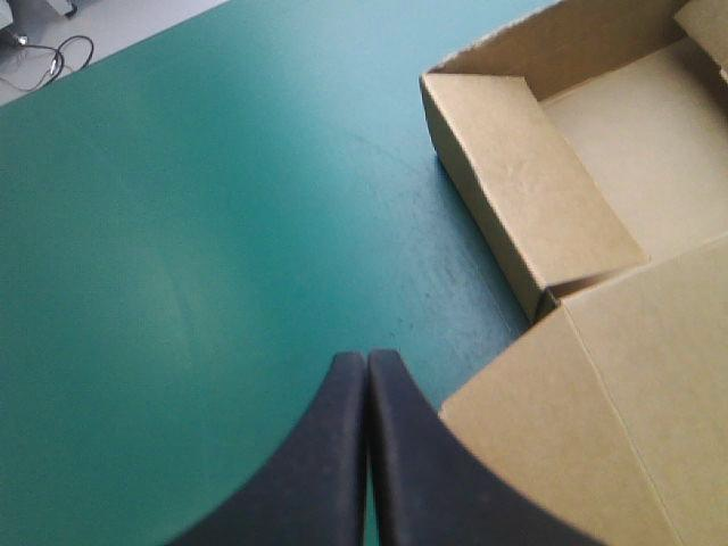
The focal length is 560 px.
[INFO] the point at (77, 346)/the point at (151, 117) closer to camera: point at (77, 346)
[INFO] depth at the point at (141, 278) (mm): 517
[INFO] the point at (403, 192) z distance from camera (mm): 493
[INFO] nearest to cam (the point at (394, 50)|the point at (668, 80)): point at (668, 80)
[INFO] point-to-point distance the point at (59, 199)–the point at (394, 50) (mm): 370
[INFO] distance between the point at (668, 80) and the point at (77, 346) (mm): 549
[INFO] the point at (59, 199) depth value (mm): 577
